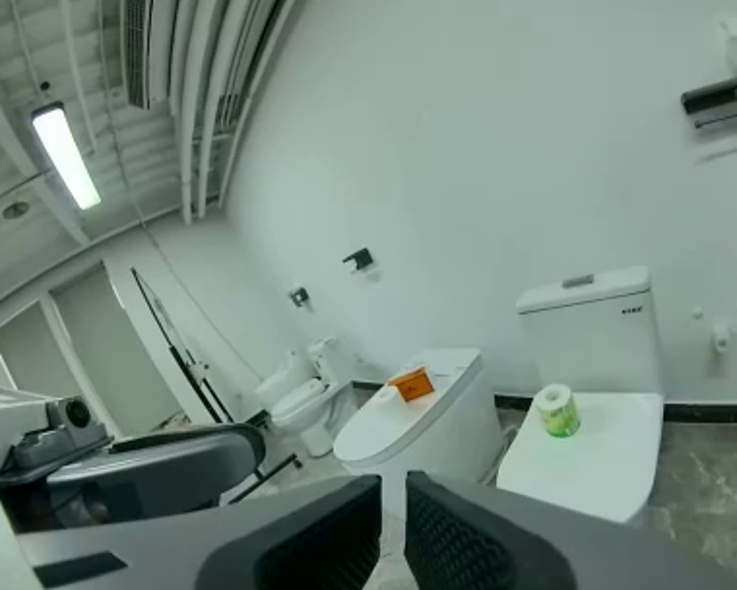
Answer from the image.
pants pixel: Pants not visible.
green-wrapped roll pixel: x=553, y=410
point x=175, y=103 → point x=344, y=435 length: 237.6 cm.
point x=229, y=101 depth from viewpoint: 200.0 cm.
